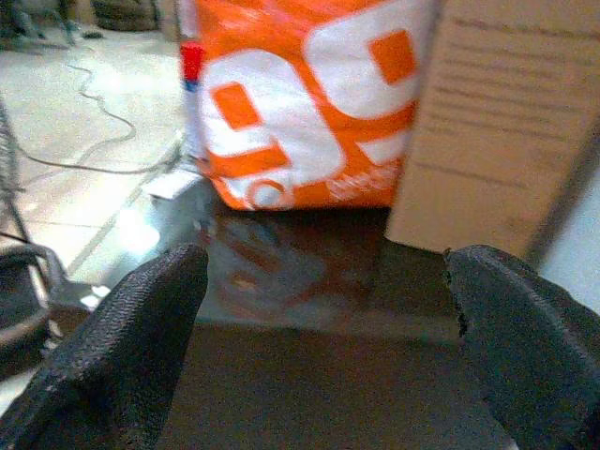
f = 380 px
Is it the case that the surface at (x=215, y=166) is closer to the camera than the surface at (x=384, y=71)?
No
How much distance separates the camera from the surface at (x=330, y=20)?
39.9 centimeters.
Depth reading at the surface at (x=502, y=52)?
The surface at (x=502, y=52) sits about 35.7 centimeters away.
The surface at (x=166, y=368) is how far from the camera?
Approximately 7.4 centimeters.
What's the camera depth reading for the surface at (x=459, y=154)?
The depth is 41.9 centimeters.
How far is the surface at (x=453, y=109) from where the picture was taken?
That's 39.6 centimeters.
